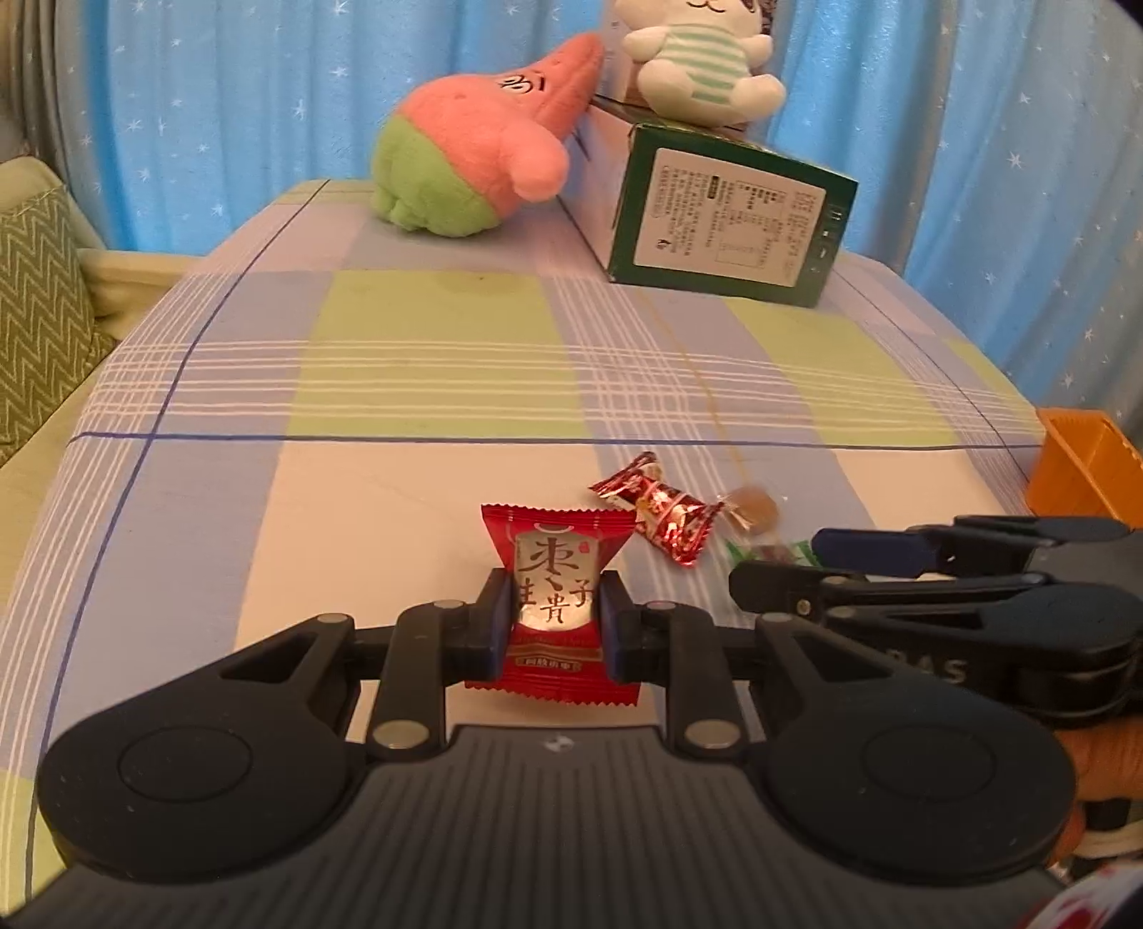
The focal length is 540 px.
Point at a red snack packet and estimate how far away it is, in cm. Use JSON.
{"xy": [672, 520], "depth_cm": 21.6}
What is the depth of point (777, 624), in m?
0.09
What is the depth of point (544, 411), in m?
0.27
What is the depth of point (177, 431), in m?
0.22
